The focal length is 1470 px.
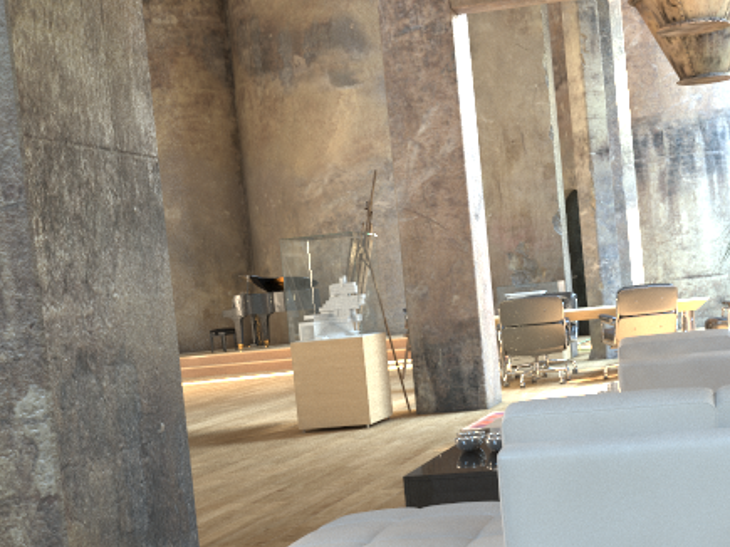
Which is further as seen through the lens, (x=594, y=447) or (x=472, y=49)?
(x=472, y=49)

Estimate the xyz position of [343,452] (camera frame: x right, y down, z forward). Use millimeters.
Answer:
(-146, 1206, 9903)

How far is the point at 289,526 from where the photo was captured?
6782 mm

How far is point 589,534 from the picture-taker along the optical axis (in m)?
3.42

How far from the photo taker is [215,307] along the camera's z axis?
28.1m

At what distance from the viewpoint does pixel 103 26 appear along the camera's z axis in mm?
5532

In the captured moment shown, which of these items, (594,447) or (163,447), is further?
(163,447)

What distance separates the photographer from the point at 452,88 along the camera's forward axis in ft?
40.3

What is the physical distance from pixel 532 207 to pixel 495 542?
15.6 metres

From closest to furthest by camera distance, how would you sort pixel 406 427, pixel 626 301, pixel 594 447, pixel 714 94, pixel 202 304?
pixel 594 447
pixel 406 427
pixel 626 301
pixel 714 94
pixel 202 304

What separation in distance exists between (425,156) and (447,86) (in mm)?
603

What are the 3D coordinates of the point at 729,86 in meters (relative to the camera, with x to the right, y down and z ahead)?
(6.18, -3.17, 24.99)

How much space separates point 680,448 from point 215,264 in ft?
82.2

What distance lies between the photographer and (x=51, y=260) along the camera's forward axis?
4.92m

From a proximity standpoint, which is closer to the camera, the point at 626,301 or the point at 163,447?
the point at 163,447

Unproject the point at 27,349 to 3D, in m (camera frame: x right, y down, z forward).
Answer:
(-1.09, 0.25, 4.83)

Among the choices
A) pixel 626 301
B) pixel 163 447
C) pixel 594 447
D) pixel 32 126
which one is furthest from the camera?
pixel 626 301

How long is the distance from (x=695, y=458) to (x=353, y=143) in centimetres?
2324

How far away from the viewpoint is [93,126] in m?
5.35

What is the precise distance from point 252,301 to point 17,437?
66.8ft

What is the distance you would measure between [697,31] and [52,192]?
1281 centimetres

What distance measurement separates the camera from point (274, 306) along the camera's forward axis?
25306mm

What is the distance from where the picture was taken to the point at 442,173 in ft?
40.4
